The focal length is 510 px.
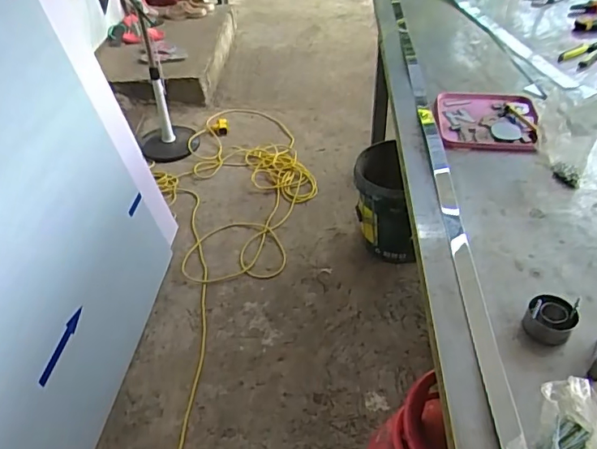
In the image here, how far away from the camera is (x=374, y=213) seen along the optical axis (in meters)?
1.678

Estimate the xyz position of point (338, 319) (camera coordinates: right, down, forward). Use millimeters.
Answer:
(125, 297, 1599)

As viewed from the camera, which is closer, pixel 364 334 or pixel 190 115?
pixel 364 334

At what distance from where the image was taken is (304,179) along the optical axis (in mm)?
2155

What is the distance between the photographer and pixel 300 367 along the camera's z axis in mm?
1469

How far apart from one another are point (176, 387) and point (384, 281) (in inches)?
29.09

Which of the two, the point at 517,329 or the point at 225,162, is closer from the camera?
the point at 517,329

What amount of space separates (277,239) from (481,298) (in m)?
1.295

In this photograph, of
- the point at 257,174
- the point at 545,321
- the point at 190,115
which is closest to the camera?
the point at 545,321

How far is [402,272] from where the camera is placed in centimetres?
174.1

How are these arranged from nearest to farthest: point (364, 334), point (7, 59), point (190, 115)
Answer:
point (7, 59) < point (364, 334) < point (190, 115)

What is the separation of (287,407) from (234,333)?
31.2 centimetres

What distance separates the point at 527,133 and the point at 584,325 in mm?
447

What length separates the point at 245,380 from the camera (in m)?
1.445

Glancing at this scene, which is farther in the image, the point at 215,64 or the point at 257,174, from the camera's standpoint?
the point at 215,64

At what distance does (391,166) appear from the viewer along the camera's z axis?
5.386 feet

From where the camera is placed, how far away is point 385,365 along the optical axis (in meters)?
1.458

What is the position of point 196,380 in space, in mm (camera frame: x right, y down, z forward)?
(-285, 436, 1432)

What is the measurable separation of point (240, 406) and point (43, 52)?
40.89 inches

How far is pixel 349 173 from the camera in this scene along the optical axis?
217.3 cm

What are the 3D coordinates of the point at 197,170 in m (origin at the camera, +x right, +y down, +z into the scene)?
(-0.444, -0.235, 2.245)

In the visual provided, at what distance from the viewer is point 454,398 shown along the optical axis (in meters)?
0.545

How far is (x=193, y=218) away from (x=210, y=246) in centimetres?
24.3
